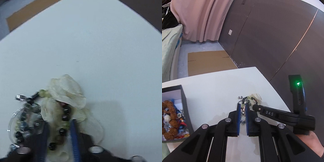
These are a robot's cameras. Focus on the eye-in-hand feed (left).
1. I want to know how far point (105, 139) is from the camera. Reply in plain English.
11.7cm or so.
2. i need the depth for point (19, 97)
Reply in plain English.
Its depth is about 14.8cm.
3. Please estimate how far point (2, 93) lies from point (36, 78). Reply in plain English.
Close to 5.4cm.
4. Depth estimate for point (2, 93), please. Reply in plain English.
Roughly 16.0cm.
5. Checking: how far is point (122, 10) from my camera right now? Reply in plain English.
Close to 17.1cm.
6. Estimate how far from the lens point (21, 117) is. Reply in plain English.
Point (21, 117) sits about 12.9cm away.
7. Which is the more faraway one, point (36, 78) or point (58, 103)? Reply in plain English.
Point (36, 78) lies farther out.
